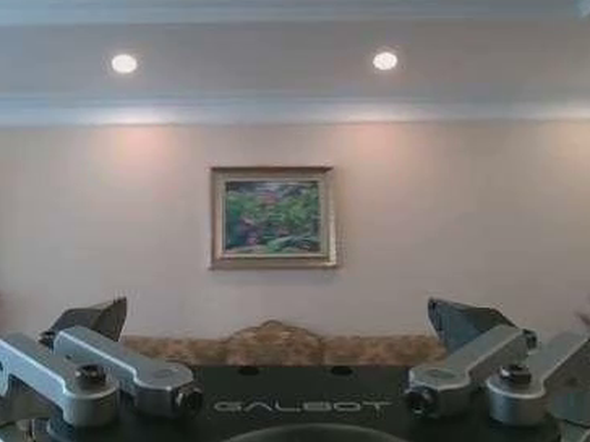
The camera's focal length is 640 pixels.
[request] what is distance of the spot at pixel x=153, y=253 to the camera
[reply] 12.9 feet
[request] 30 feet: is the spot at pixel x=383, y=180 farther than that from the camera? (Y/N)
[reply] N
[request] How far away does the spot at pixel x=349, y=251 sit from the point where this was shot?
[reply] 13.3 feet
